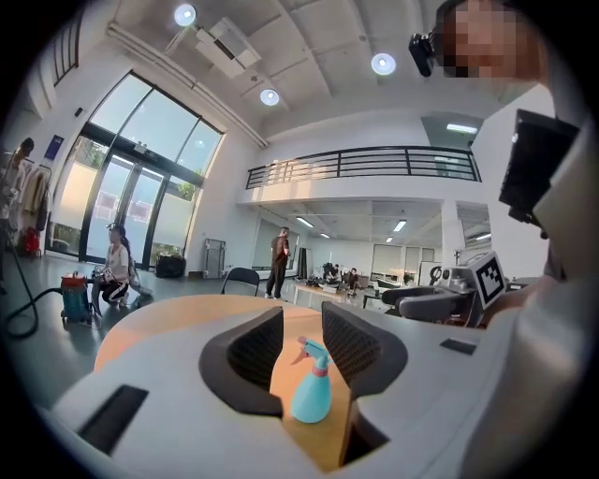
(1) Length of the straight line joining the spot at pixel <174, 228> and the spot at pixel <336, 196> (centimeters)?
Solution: They're about 379 centimeters apart.
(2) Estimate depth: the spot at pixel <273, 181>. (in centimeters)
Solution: About 377 centimeters.
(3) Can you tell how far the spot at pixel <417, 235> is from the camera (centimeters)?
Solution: Close to 424 centimeters.
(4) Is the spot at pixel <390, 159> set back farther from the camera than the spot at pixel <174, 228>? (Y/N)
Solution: N
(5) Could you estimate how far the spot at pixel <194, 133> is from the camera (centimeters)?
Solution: About 273 centimeters from the camera.
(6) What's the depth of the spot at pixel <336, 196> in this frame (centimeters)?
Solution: That's 261 centimeters.
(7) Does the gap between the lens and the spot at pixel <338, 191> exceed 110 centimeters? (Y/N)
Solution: Y
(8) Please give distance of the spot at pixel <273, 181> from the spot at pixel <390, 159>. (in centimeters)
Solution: My estimate is 292 centimeters.
